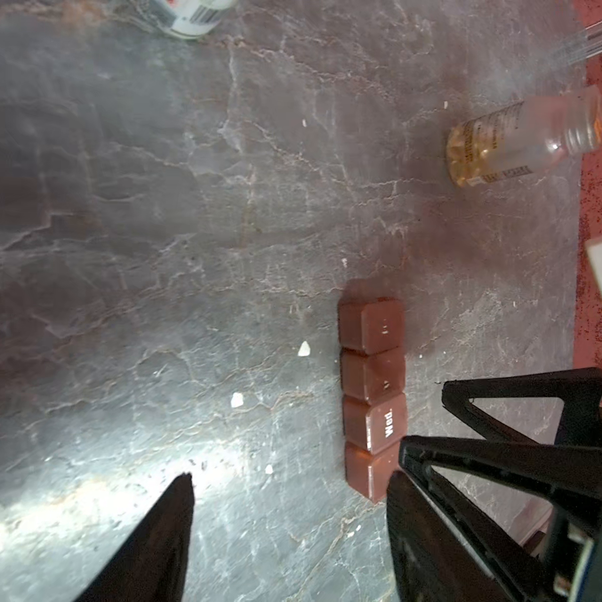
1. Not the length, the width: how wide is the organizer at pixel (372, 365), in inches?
about 1.6 in
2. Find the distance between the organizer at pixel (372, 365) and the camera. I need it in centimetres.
about 20.1 cm
